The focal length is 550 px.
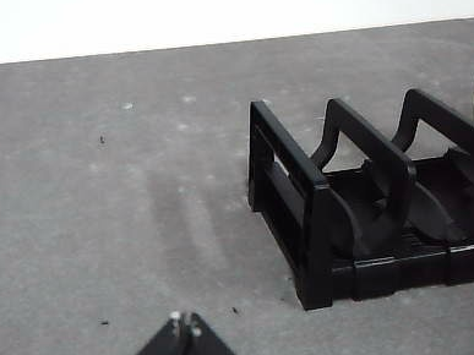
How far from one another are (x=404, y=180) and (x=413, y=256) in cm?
5.1

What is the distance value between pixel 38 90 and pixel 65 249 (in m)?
0.329

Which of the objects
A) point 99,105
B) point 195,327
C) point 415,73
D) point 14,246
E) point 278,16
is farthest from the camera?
point 278,16

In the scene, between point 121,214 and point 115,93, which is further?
point 115,93

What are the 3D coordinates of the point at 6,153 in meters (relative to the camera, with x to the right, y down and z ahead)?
(-0.206, -0.022, 0.485)

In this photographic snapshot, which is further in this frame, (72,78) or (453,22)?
(453,22)

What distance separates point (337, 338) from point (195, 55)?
1.700 ft

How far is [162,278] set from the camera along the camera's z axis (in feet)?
1.085

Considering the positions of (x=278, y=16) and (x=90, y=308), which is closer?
(x=90, y=308)

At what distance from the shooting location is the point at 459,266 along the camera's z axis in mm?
325

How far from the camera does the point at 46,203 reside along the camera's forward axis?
0.408 m

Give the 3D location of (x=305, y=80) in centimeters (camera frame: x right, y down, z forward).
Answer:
(7.6, -10.8, 64.4)

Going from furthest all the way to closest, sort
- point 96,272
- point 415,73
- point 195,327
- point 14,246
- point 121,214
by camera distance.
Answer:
point 415,73 → point 121,214 → point 14,246 → point 96,272 → point 195,327

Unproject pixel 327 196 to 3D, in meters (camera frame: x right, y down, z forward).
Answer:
(0.044, 0.009, 0.275)

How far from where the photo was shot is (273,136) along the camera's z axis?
0.337 m

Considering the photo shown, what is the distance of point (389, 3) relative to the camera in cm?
82.3

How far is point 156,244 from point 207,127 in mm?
194

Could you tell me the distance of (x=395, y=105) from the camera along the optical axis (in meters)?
0.571

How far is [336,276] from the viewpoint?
310 millimetres

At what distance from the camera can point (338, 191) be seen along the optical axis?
0.385 meters

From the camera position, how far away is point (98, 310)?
1.000 ft

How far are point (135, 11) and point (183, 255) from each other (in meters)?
0.486

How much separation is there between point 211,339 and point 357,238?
0.221 meters
